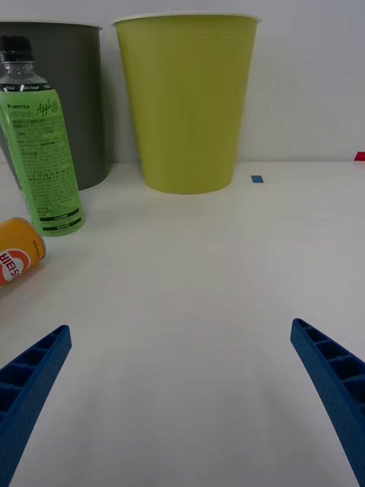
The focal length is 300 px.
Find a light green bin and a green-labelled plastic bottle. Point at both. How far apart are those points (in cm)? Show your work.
Light green bin: at (186, 100), depth ≈ 39.7 cm
Green-labelled plastic bottle: at (42, 145), depth ≈ 30.9 cm
Gap across the image ≈ 17.7 cm
Depth gap = 39.7 - 30.9 = 8.8 cm
Distance = √(gap across the image² + depth gap²) = √(17.7² + 8.8²) = 19.8 cm
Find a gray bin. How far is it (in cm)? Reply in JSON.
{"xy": [76, 107], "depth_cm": 43.6}
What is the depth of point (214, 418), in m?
0.18
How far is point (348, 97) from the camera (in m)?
0.55
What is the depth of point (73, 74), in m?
0.41
